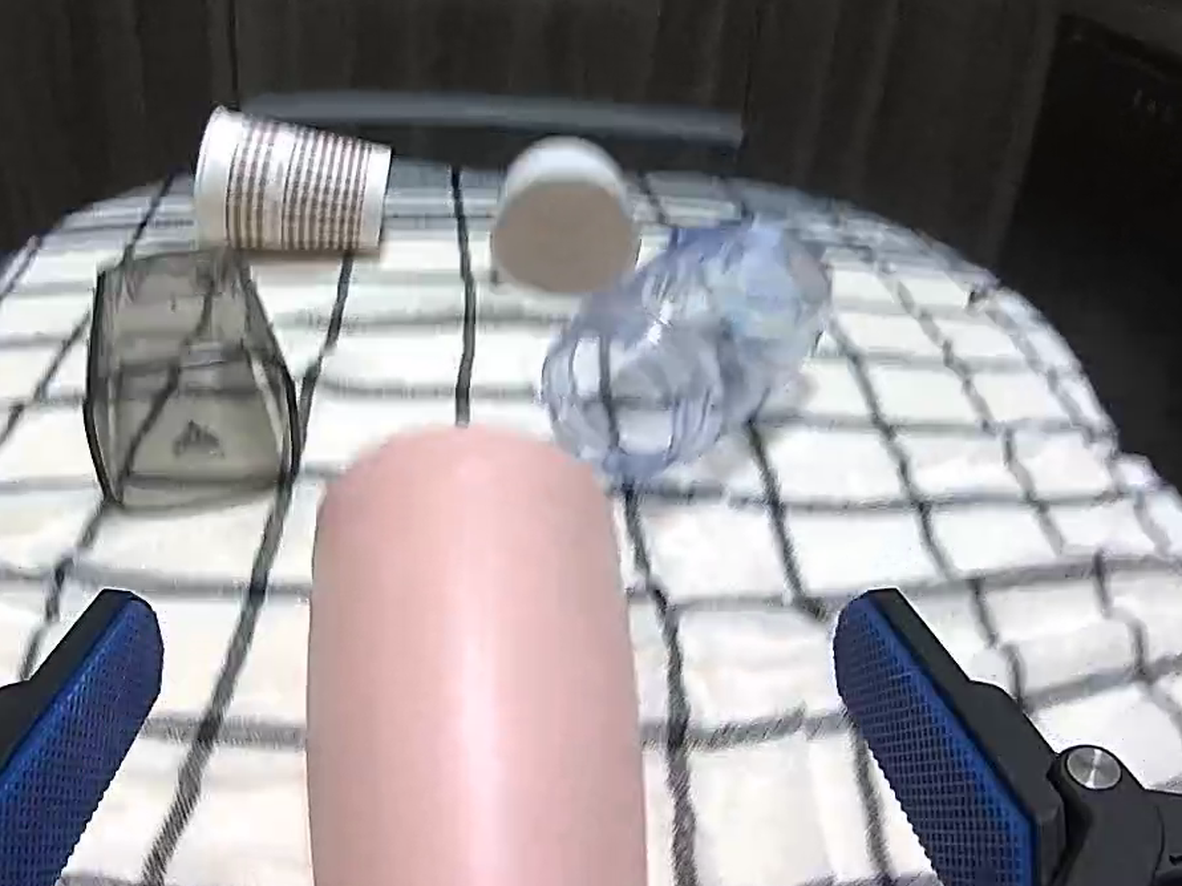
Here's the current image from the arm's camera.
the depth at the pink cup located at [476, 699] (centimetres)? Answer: The depth is 12.3 cm.
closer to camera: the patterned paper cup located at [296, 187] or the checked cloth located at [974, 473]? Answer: I'd say the checked cloth.
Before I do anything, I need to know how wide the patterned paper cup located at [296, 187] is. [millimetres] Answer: It's about 67 mm across.
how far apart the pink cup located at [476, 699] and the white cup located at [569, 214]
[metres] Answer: The distance is about 0.266 m.
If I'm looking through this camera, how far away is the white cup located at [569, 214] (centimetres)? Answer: Roughly 35.8 cm.
